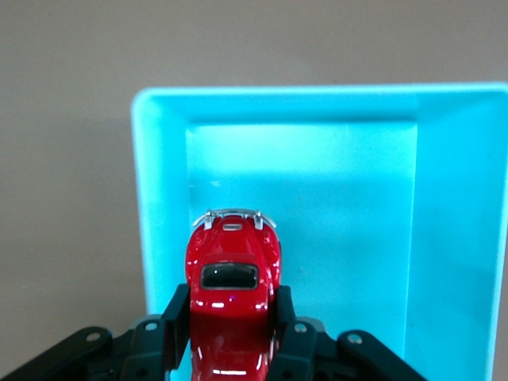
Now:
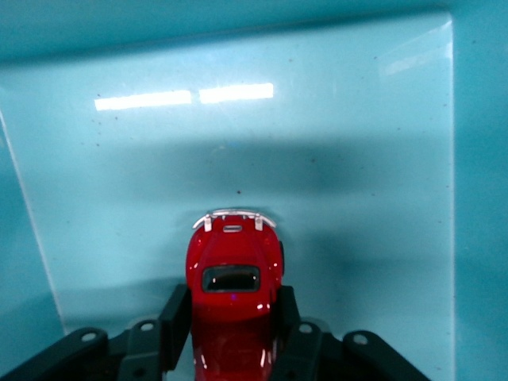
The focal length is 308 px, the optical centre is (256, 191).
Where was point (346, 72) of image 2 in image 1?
[361, 144]
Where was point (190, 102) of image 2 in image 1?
[281, 150]
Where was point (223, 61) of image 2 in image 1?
[300, 132]
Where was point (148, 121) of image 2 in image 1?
[258, 157]
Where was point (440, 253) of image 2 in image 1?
[403, 246]
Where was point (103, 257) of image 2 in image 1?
hidden
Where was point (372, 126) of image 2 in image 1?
[372, 173]
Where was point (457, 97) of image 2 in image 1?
[417, 163]
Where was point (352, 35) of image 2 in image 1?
[366, 127]
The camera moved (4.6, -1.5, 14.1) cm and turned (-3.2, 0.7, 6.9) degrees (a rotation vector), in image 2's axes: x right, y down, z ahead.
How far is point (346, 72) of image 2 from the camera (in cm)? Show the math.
Match in image 1: (361, 144)
Lens distortion: small
With the camera's turn undone = (361, 144) rotated by (3.2, -0.7, -6.9) degrees = (351, 114)
Parallax in y = 114 − 72 = 42 px
Pixels from centre = 114 − 191 = -77 px
Depth = (focal length × move down − pixels from centre × move ahead) / parallax = (308 × (-1.5) − (-77) × 14.1) / 42 = (-462 − (-1085.7)) / 42 = 623.7 / 42 = 14.9 cm
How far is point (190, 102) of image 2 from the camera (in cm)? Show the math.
Match in image 1: (281, 150)
Lens distortion: small
With the camera's turn undone = (281, 150) rotated by (3.2, -0.7, -6.9) degrees = (271, 130)
Parallax in x = 271 − 190 = 81 px
Pixels from centre = 271 − 256 = 15 px
Depth = (focal length × move right − pixels from centre × move ahead) / parallax = (308 × 4.6 − 15 × 14.1) / 81 = (1416.8 − 211.5) / 81 = 1205.3 / 81 = 14.9 cm
